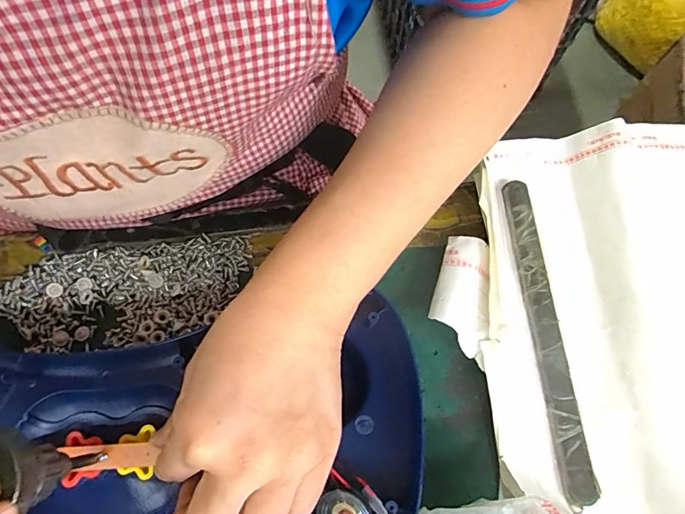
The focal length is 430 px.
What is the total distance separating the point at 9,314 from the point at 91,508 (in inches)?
5.45

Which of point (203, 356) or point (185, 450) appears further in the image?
point (203, 356)

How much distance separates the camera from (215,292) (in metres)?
0.283

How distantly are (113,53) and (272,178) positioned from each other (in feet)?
0.555

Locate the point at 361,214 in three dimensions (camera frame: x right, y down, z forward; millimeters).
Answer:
(9, -20, 199)

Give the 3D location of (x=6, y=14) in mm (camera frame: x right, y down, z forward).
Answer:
(-103, -74, 126)

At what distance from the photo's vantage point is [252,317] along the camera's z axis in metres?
0.189

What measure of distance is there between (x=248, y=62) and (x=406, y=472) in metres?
0.206

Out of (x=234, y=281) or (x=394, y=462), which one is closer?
(x=394, y=462)

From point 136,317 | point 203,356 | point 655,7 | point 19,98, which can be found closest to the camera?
point 19,98

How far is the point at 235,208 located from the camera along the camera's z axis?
1.005 feet

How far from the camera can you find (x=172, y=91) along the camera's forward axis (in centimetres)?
15.9

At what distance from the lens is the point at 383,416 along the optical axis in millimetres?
237

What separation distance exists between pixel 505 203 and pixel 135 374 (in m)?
0.266

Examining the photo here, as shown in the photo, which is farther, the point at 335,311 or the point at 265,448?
the point at 335,311

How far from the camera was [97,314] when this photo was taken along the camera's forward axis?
0.277 metres

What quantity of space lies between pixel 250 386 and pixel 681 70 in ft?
3.807

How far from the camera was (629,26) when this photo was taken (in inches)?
46.87

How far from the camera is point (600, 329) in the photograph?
0.902 feet

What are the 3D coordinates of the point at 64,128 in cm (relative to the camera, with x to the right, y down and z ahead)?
(-11.3, -5.2, 16.8)

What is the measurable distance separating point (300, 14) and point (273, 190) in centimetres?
16.7

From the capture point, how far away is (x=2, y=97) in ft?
0.477

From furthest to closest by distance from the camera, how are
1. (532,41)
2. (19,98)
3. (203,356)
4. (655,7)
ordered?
(655,7) → (532,41) → (203,356) → (19,98)
